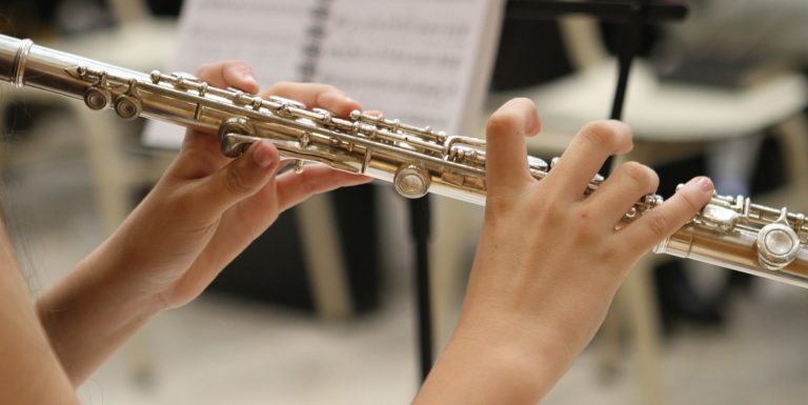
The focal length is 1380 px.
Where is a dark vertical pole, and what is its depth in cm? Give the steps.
Position in the image: (422, 278)
Edge pixels: (420, 198), (424, 379)
Size in pixels = sqrt((424 - 420)^2 + (379 - 198)^2) = 181 px
Real size: about 17.0 cm
Distance from the camera = focal length * real size / size in pixels = 1380 * 17.0 / 181 = 129.6 cm
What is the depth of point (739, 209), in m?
0.952
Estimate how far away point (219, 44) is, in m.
1.359
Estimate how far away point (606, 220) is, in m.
0.884
